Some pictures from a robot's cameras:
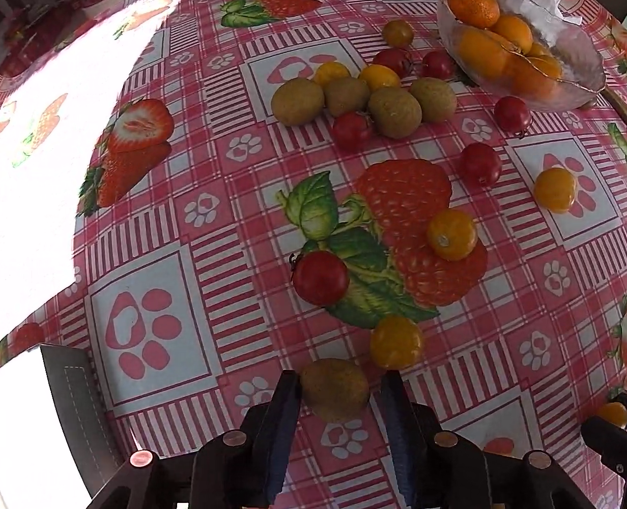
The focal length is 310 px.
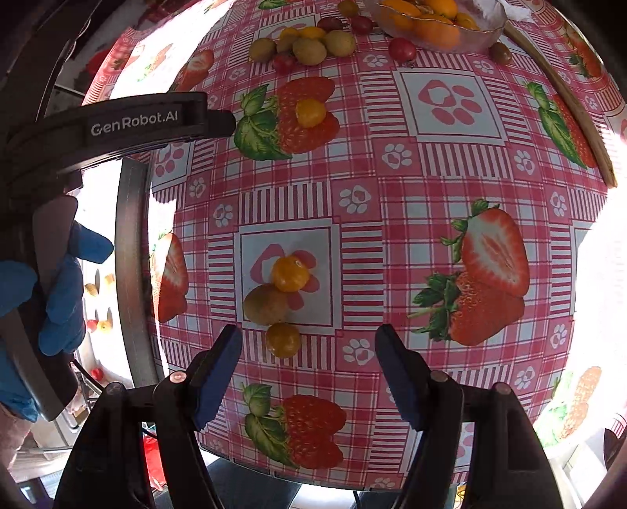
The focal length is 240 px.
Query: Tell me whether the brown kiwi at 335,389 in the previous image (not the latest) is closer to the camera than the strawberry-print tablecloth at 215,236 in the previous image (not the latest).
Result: yes
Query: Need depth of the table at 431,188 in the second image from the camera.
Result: about 127 millimetres
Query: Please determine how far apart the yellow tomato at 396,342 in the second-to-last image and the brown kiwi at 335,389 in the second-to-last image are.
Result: about 28 millimetres
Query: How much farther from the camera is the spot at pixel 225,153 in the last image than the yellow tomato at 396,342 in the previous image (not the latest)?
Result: 64 millimetres
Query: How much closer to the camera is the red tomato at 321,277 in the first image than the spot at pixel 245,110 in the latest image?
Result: 49 millimetres
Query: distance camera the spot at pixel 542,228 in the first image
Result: about 133 millimetres
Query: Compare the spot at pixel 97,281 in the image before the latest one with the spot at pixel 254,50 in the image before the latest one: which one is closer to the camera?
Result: the spot at pixel 97,281 in the image before the latest one
